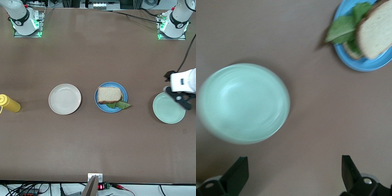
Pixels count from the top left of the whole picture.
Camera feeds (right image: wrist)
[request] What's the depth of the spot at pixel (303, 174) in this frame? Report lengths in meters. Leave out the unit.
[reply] 0.513
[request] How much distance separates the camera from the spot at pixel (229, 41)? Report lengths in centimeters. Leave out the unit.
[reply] 36.6
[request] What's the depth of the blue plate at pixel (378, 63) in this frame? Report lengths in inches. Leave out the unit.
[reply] 16.4
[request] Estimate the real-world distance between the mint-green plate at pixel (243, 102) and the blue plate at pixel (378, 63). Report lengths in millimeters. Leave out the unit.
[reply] 371
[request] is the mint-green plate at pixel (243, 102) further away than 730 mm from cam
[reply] no
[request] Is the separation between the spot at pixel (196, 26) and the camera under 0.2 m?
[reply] no
